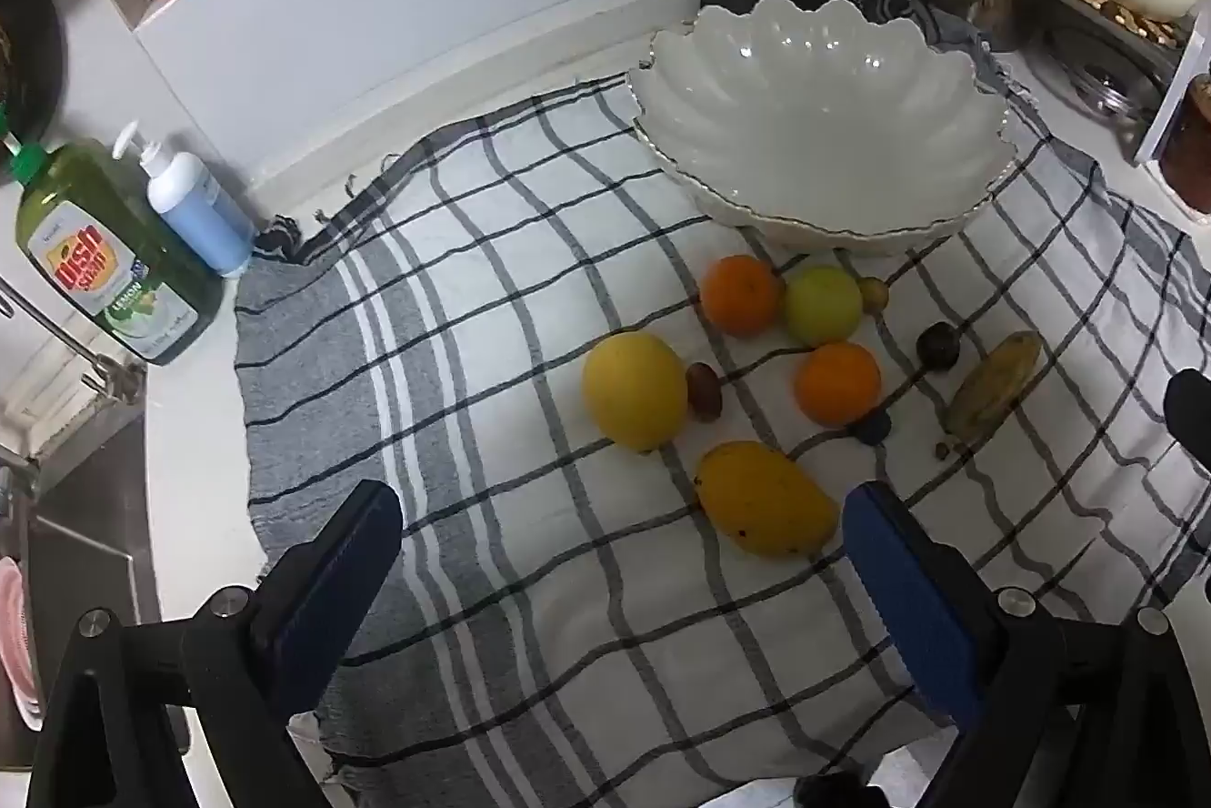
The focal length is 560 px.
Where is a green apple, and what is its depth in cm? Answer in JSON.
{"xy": [822, 305], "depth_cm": 29.9}
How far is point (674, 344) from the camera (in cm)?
34.2
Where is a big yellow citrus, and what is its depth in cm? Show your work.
Location: (634, 389)
Opposite edges: (634, 331), (634, 451)
Size in pixels = 451 - 331 = 120 px
Real size ~ 6.3 cm
Depth = focal length * real size / size in pixels = 560 * 6.3 / 120 = 29.4 cm
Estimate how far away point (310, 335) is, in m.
0.390
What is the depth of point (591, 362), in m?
0.290
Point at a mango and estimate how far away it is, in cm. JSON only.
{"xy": [765, 499], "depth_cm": 25.2}
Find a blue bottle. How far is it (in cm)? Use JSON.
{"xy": [197, 203], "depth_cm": 36.6}
